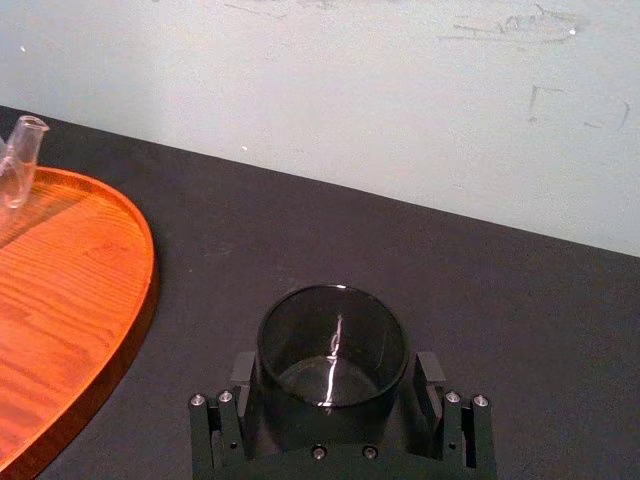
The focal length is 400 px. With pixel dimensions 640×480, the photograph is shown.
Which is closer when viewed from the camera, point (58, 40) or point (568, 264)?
point (568, 264)

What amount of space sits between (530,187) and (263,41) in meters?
0.268

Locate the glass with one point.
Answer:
(332, 341)

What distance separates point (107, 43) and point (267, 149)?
0.665 feet

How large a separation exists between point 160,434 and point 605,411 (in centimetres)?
24.0

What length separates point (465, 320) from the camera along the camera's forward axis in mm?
266

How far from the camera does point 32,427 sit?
19.1cm

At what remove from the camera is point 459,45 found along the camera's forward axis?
299 millimetres

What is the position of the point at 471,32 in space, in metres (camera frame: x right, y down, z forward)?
(0.111, -0.159, 0.291)

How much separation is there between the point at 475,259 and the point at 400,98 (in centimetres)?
15.0

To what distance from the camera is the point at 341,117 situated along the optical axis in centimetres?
36.3

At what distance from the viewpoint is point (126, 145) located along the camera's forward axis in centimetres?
44.7

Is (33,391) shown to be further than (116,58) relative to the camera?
No

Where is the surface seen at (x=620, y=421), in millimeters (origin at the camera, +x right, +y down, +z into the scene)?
(164, 96, 214)

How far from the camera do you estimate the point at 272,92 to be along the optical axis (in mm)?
374

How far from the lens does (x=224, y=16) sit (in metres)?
0.350

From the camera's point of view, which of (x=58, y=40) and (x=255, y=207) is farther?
(x=58, y=40)

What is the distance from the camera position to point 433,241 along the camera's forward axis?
1.095ft
